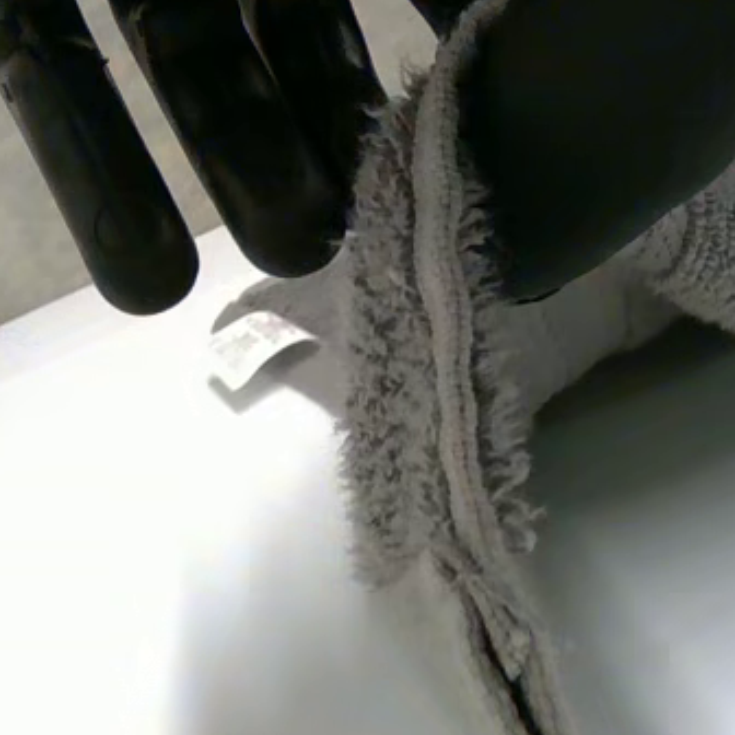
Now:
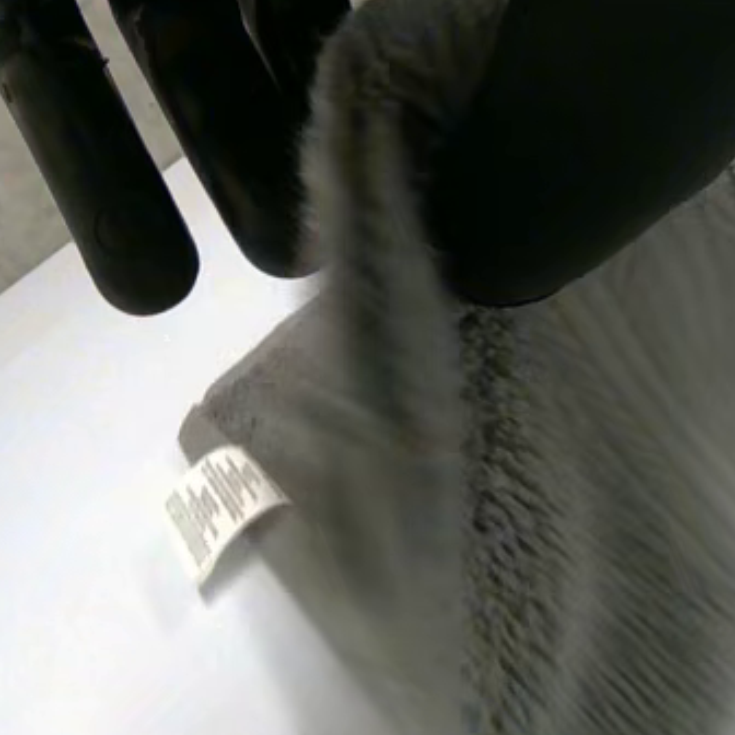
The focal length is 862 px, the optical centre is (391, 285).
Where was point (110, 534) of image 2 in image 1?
[170, 547]
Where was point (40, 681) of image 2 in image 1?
[31, 713]
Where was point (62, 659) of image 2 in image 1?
[65, 692]
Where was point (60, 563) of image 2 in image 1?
[102, 565]
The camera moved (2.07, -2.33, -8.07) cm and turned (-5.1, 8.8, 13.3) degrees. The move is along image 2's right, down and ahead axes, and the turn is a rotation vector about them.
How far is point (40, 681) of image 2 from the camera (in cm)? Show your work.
Match in image 1: (31, 713)
Lens distortion: small
Without the rotation = (31, 713) rotated by (5.1, -8.8, -13.3) degrees = (-8, 734)
Disparity in y = 734 - 681 = 53 px
Pixels from centre = 734 - 285 = 449 px
Depth = (focal length * move down - pixels from centre * move ahead) / disparity = (862 * (-2.33) - 449 * (-8.07)) / 53 = (-2008.46 - (-3623.43)) / 53 = 1614.97 / 53 = 30.5 cm
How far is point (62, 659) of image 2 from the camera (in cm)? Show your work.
Match in image 1: (65, 692)
Lens distortion: small
Without the rotation = (65, 692) rotated by (5.1, -8.8, -13.3) degrees = (21, 704)
Disparity in y = 704 - 659 = 45 px
Pixels from centre = 704 - 285 = 419 px
Depth = (focal length * move down - pixels from centre * move ahead) / disparity = (862 * (-2.33) - 419 * (-8.07)) / 45 = (-2008.46 - (-3381.33)) / 45 = 1372.87 / 45 = 30.5 cm
